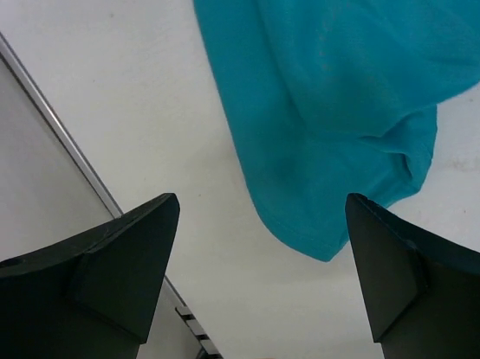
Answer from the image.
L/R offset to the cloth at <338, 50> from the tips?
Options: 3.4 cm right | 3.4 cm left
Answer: 3.4 cm right
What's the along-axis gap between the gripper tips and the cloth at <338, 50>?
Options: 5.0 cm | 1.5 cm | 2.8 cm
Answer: 5.0 cm
